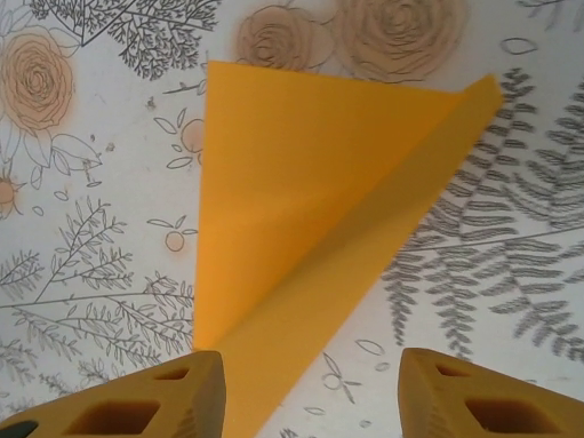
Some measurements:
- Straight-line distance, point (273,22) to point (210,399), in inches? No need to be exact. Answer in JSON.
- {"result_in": 5}
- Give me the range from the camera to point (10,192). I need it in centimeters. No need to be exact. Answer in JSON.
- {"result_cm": 20}
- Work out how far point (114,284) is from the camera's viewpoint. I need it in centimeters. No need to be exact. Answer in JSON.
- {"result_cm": 19}
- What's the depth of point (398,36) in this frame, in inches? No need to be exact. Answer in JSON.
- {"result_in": 5}
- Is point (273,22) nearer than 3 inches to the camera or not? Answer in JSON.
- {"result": false}
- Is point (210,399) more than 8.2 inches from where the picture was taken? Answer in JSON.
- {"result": false}
